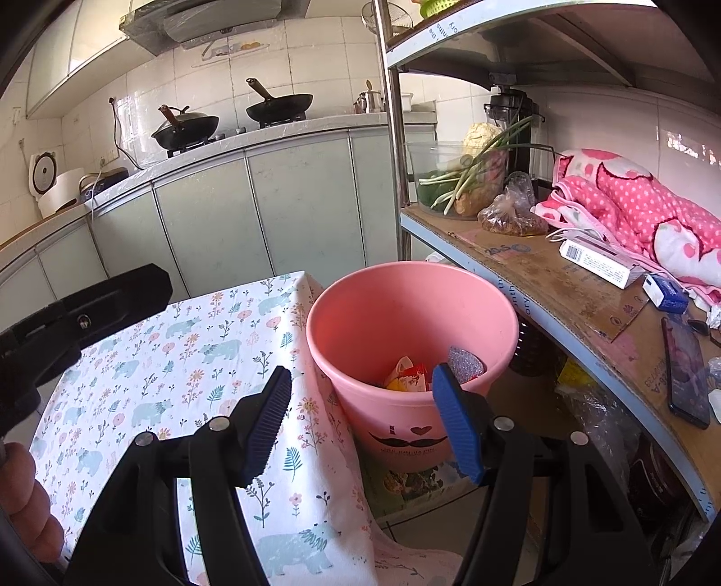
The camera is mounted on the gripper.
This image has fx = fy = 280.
[request] In the actual world, point x=463, y=392 is how far from point x=143, y=368?
[reply] 407 mm
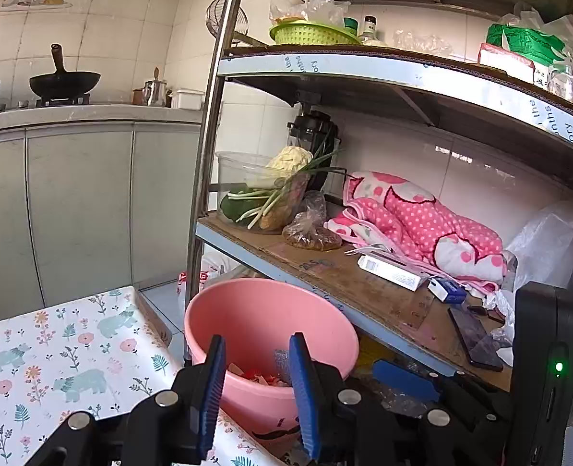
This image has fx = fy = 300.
[request] In the actual world, point x=240, y=322 is how far from point x=226, y=95?
[reply] 1019 mm
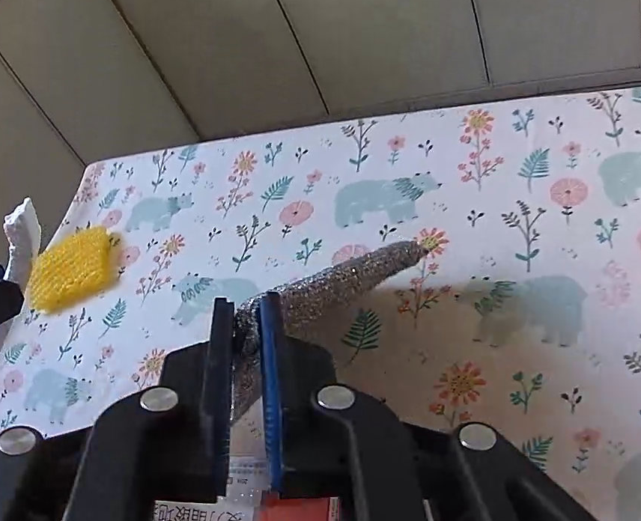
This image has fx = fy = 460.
[request] In the actual world, point x=73, y=238 is how far from point x=631, y=159?
[reply] 405 mm
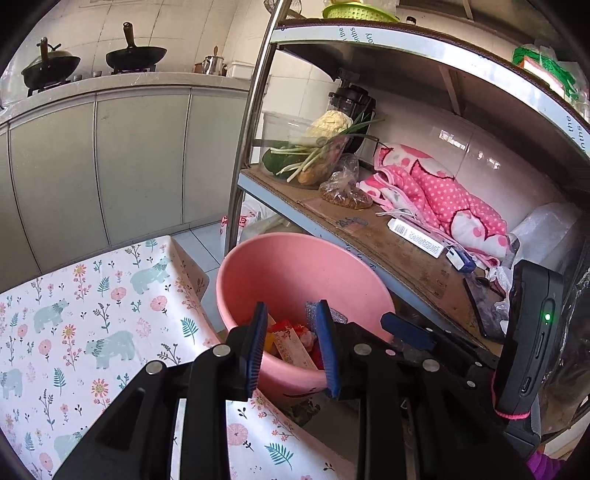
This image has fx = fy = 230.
[request] In the actual world, point x=186, y=93 is how far from point x=161, y=311?
[reply] 858 mm
